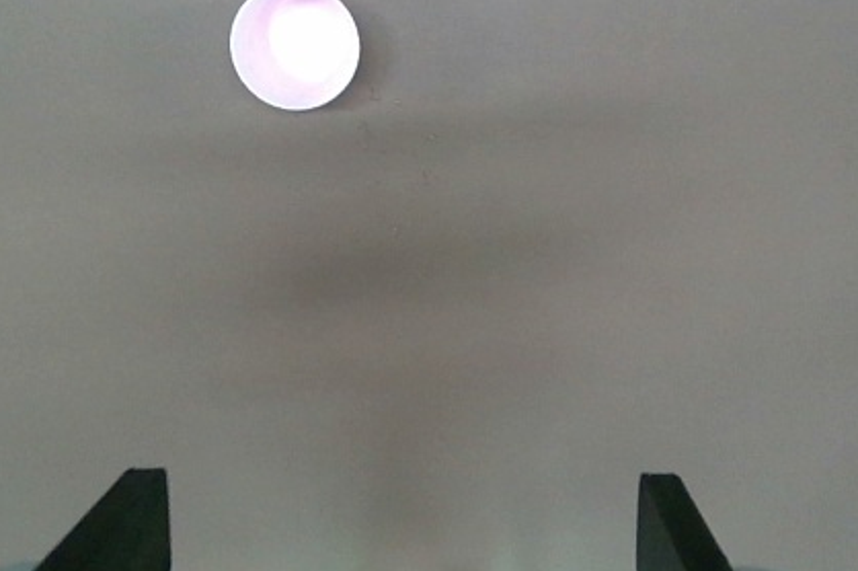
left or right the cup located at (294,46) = left
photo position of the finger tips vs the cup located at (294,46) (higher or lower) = lower
